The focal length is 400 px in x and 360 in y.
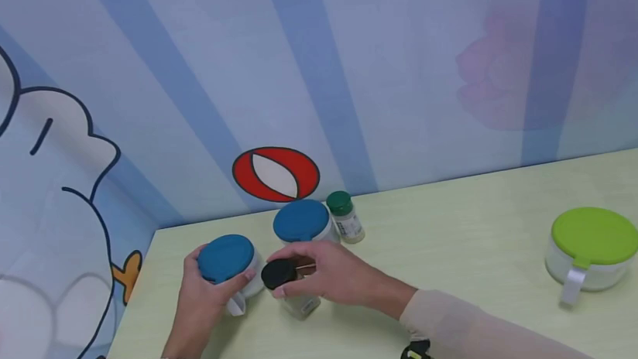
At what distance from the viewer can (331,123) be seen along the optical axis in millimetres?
581

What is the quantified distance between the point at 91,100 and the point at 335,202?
370mm

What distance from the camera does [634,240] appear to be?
42.4cm

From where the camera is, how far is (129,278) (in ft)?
2.182

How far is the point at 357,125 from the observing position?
58.8cm

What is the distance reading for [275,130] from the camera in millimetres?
589

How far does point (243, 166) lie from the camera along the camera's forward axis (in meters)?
0.651

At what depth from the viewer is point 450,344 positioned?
38.3 cm

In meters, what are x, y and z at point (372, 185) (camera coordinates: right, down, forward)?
(0.091, 0.011, 0.681)

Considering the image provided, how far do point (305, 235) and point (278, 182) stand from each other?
0.156 meters

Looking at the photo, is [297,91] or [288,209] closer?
[297,91]

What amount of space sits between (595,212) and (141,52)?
22.79 inches

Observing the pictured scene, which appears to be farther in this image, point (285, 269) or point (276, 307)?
point (276, 307)

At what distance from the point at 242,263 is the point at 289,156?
195mm

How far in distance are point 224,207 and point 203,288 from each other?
239 mm

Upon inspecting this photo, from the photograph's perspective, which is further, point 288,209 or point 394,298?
point 288,209

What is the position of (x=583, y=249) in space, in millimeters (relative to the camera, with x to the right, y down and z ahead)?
(292, 86, 428)

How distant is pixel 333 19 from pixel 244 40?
0.354 ft

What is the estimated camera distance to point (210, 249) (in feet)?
1.912

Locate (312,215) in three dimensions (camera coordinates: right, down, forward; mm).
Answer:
(-9, 58, 578)

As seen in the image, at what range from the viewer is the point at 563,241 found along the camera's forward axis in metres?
0.440

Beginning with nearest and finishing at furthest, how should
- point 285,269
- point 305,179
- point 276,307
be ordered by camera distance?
point 285,269 → point 276,307 → point 305,179

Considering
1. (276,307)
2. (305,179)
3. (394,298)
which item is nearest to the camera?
(394,298)
